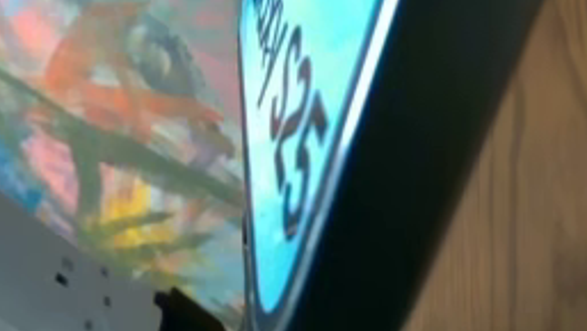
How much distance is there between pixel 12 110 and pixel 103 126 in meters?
0.148

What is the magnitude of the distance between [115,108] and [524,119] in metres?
0.728

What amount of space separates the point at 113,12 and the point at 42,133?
29.1 centimetres

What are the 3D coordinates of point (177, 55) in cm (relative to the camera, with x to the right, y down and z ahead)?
(-16.0, -15.0, 99.9)

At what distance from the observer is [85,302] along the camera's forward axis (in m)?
0.374

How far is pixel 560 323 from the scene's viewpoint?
39.0 centimetres

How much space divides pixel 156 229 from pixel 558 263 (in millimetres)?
961

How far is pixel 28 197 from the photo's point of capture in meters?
1.280

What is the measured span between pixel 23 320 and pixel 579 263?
283 millimetres

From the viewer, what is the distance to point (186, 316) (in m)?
0.418

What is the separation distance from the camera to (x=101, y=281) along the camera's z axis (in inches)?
15.12

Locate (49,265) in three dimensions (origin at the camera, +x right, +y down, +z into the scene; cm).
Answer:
(-12.1, 5.0, 36.3)

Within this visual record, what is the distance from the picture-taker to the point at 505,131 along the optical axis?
0.507 meters

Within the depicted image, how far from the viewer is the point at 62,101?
1.095 metres

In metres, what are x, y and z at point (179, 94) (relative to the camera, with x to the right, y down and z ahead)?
(-0.165, -0.102, 1.053)

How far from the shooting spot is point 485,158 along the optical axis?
513 millimetres

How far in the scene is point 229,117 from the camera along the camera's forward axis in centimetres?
106.8
